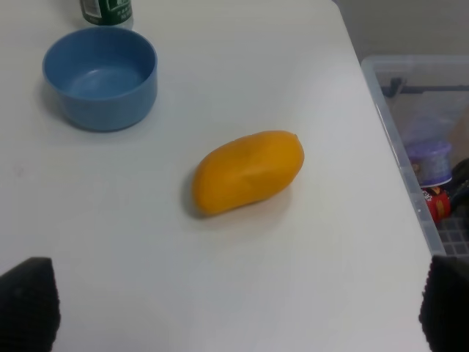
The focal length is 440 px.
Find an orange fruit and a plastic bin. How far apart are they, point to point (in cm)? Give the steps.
Orange fruit: pixel (248, 171), depth: about 40.0 cm
Plastic bin: pixel (410, 96), depth: about 62.3 cm
Difference across the image: about 25.9 cm
Depth difference = 62.3 - 40.0 = 22.3 cm
Total distance = sqrt(difference across the image^2 + depth difference^2) = sqrt(25.9^2 + 22.3^2) = 34.2 cm
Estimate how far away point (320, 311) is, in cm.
37.7
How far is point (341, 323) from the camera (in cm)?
37.2
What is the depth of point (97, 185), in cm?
43.9
